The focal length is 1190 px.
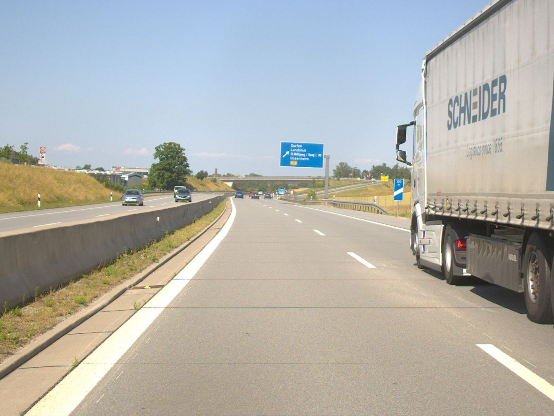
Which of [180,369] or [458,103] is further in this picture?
[458,103]

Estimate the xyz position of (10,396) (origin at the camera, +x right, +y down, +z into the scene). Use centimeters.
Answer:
(-202, 142, 900)

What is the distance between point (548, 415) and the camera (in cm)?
800

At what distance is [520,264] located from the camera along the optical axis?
17581 mm

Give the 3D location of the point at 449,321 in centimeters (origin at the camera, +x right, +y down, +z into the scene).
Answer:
(203, 132, 1397)

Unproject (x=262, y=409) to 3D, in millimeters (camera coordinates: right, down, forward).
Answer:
(-104, 1404, 8356)

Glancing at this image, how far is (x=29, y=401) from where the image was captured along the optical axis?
28.7 feet

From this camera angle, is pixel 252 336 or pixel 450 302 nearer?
pixel 252 336

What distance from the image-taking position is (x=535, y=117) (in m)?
13.7

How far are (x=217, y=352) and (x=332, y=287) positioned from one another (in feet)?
25.3

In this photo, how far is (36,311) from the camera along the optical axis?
14168 mm

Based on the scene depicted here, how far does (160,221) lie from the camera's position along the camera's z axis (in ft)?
110

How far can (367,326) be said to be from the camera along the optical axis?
13384 mm

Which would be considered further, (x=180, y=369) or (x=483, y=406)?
(x=180, y=369)

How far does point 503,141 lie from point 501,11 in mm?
1715

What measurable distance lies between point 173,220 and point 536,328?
25.1 meters

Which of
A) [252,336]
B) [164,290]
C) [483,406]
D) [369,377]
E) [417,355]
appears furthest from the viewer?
[164,290]

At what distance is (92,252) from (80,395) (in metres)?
11.8

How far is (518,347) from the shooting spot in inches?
456

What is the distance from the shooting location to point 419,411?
27.2ft

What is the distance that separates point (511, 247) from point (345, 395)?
9.13 m

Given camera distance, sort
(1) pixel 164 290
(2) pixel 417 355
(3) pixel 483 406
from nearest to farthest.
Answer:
(3) pixel 483 406 < (2) pixel 417 355 < (1) pixel 164 290

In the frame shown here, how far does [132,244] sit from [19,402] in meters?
17.2
